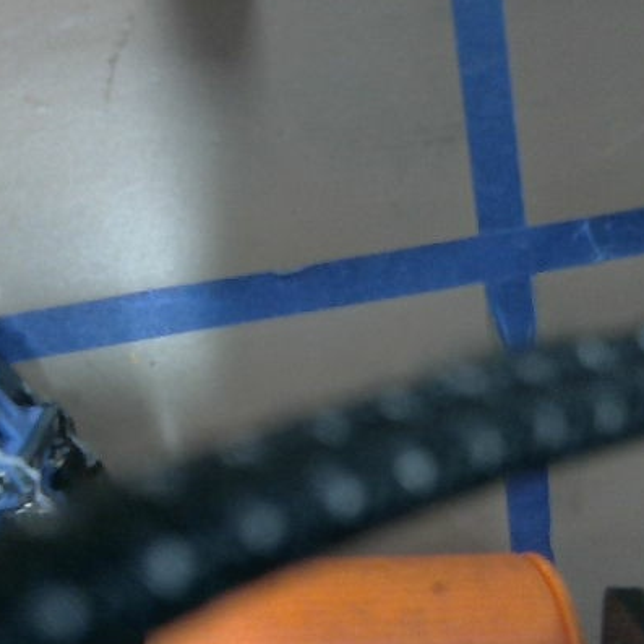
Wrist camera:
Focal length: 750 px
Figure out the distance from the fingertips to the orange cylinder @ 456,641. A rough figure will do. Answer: Around 3 centimetres.
